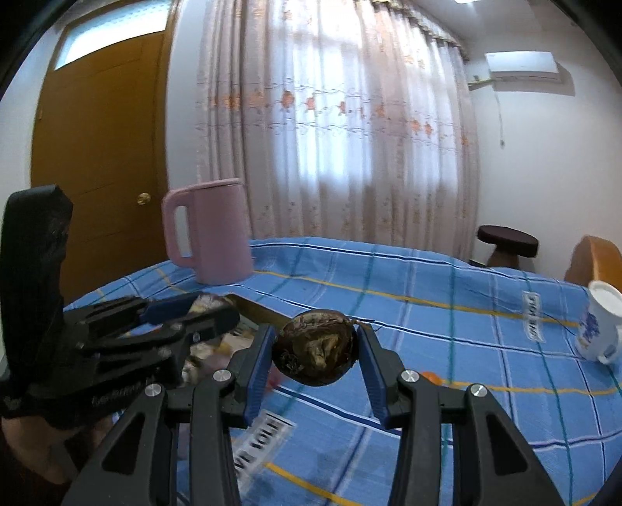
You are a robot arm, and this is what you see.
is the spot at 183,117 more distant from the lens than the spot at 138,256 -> no
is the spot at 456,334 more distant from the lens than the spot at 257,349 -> yes
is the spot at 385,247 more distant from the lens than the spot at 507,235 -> no
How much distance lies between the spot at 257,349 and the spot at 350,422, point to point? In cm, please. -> 15.1 centimeters
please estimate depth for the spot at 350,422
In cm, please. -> 18.4 centimeters
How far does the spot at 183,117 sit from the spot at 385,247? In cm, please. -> 103.7 centimeters
